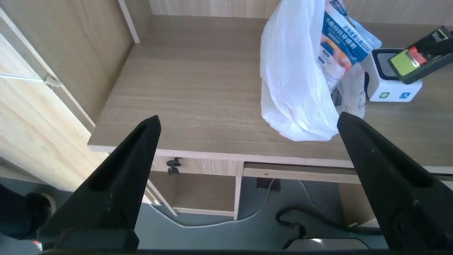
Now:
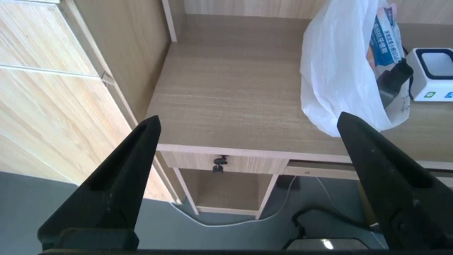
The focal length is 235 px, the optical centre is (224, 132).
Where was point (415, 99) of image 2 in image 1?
[371, 99]
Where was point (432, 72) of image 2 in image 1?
[386, 73]
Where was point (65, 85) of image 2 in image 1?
[11, 87]
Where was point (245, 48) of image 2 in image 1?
[207, 49]
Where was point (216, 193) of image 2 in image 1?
[194, 194]
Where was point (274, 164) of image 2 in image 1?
[230, 166]
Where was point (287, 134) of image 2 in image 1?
[238, 136]
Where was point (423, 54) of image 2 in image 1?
[378, 55]
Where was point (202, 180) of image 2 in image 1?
[177, 182]
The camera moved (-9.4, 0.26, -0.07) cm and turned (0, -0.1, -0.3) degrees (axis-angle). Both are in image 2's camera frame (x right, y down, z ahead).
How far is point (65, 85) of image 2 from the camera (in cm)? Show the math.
In image 1: (11, 87)
Lens distortion: small
With the camera's turn undone = (11, 87) rotated by (0, 0.1, 0.3) degrees = (12, 86)
Disparity in x = 12 - 65 = -53 px
Pixels from centre = 12 - 224 = -212 px
Depth = (focal length * move right - pixels from centre * move ahead) / disparity = (235 * (-9.4) - (-212) * (-0.07)) / (-53) = (-2209 - 14.84) / (-53) = -2223.84 / (-53) = 42.0 cm
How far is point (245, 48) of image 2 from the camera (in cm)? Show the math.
In image 1: (207, 49)
Lens distortion: small
With the camera's turn undone = (207, 49) rotated by (0, 0.1, 0.3) degrees = (208, 49)
Disparity in x = 208 - 245 = -37 px
Pixels from centre = 208 - 224 = -16 px
Depth = (focal length * move right - pixels from centre * move ahead) / disparity = (235 * (-9.4) - (-16) * (-0.07)) / (-37) = (-2209 - 1.12) / (-37) = -2210.12 / (-37) = 59.7 cm
